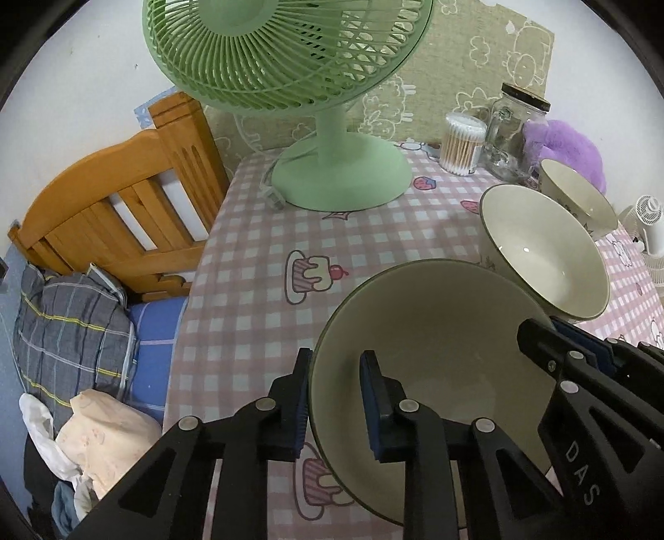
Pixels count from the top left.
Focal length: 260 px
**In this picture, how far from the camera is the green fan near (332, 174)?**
Approximately 25.3cm.

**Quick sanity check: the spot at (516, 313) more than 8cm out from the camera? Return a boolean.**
True

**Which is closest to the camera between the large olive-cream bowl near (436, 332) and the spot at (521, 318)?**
The spot at (521, 318).

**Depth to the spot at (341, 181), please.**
Approximately 24.7cm.

